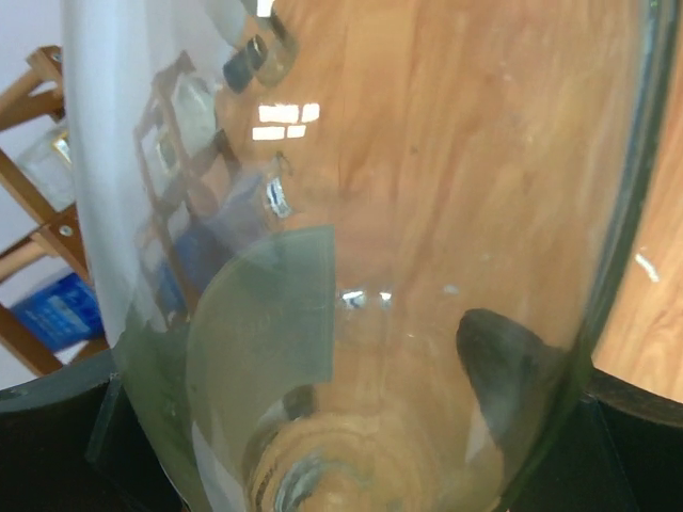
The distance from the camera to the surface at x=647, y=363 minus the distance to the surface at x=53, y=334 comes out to -91 mm.
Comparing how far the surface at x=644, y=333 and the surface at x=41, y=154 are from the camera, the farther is the surface at x=41, y=154.
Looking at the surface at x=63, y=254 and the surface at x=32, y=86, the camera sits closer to the surface at x=63, y=254.
